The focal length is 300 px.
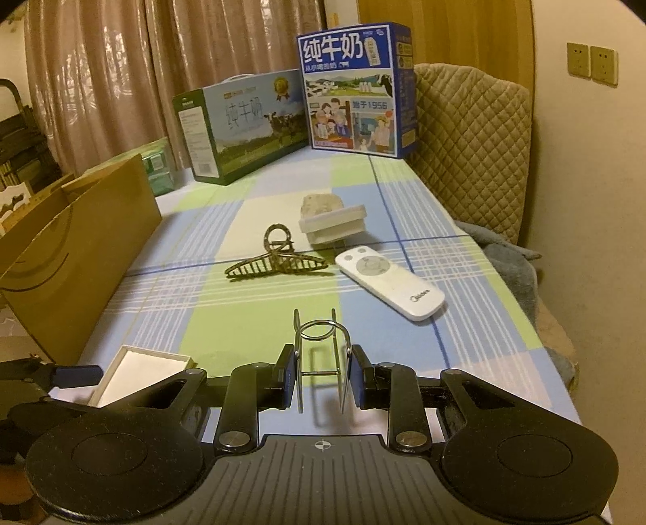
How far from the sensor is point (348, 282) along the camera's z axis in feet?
0.965

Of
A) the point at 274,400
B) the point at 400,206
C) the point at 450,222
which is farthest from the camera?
the point at 400,206

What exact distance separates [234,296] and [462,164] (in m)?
0.638

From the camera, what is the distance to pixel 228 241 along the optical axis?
0.385 metres

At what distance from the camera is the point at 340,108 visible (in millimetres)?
557

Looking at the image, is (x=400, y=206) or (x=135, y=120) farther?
(x=135, y=120)

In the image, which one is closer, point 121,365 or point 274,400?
point 274,400

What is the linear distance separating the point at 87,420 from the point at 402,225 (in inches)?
14.44

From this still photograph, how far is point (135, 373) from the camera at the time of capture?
22.8 cm

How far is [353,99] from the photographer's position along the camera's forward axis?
0.527 m

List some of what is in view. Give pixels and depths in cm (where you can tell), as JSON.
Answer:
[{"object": "blue milk carton", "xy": [355, 89], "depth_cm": 51.0}, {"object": "green milk carton", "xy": [242, 125], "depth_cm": 52.9}, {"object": "plaid cloth", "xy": [259, 307], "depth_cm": 28.1}, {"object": "bent wire rack", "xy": [321, 343]}, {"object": "white remote", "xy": [390, 283], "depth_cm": 26.2}, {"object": "quilted cushion", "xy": [470, 150], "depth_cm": 63.3}]

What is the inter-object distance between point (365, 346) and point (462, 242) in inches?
7.33

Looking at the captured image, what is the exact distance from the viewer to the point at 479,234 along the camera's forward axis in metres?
0.704

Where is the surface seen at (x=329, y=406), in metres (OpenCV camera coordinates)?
(0.004, 0.087, 0.193)

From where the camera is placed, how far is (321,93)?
22.03 inches

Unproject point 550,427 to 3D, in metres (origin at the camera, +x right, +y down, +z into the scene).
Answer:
(0.054, 0.035, 0.050)

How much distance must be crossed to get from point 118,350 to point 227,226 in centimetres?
23.7

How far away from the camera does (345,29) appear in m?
0.431
